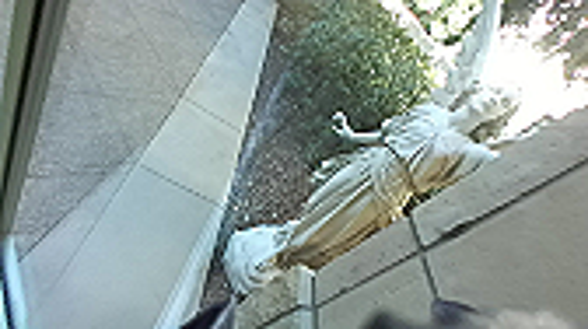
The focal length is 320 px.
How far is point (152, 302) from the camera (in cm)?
117.2
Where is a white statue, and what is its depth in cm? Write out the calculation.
Location: (355, 204)
Edges: (226, 256), (489, 88)
Apparent size = √((489 − 226)² + (256 − 88)²) = 312 px
Actual size ≈ 124.0 cm
Distance from the camera = focal length × actual size ÷ apparent size = 320 × 124.0 ÷ 312 = 127.2 cm
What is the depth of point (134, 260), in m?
1.208
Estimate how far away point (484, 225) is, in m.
0.489
